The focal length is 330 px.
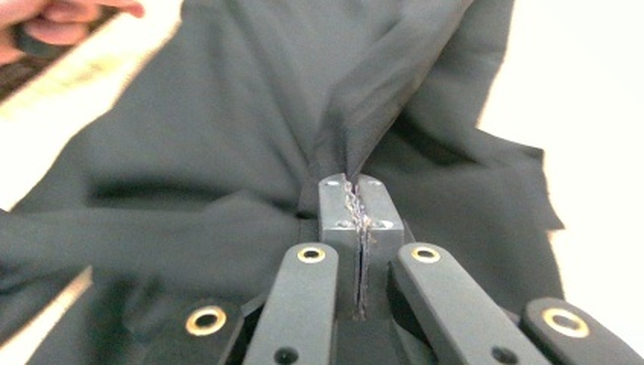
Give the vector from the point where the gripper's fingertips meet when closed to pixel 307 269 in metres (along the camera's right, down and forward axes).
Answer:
(-0.012, 0.012, -0.041)

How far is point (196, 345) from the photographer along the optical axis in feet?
0.171

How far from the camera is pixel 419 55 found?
0.148 metres

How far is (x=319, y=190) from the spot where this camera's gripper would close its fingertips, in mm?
11

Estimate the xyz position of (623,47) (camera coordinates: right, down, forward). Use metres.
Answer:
(0.183, -0.081, 0.199)

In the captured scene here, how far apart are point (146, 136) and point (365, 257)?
19.2 cm

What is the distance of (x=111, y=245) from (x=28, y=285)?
0.050 metres

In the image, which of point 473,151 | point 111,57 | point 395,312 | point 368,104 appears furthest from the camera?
point 111,57

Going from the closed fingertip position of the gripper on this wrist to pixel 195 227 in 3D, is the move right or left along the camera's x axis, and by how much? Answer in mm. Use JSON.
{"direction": "left", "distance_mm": 80}

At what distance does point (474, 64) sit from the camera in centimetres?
21.9

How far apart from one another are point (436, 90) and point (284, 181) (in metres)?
0.113

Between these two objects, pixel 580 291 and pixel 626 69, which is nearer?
pixel 580 291

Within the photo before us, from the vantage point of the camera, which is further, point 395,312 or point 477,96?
point 477,96

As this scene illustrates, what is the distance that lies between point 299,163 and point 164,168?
84 mm

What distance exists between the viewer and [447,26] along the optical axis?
0.521ft

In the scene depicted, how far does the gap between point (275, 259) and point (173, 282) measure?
5.5 cm

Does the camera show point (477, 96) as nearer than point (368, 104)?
No

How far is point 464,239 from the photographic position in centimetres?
17.2

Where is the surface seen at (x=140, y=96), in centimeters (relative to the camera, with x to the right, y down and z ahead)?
(-13.2, -6.3, 24.0)

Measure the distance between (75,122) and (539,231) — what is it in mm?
329

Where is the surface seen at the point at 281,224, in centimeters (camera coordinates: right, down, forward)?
(-2.2, 2.3, 18.2)

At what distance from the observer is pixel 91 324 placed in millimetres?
175

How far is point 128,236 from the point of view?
0.188m

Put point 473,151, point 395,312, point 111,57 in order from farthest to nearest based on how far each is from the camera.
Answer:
point 111,57 > point 473,151 > point 395,312

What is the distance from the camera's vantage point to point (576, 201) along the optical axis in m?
0.169

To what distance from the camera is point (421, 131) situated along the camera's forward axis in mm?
200

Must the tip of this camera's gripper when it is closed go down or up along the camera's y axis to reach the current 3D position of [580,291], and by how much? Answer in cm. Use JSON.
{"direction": "down", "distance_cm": 4.2}
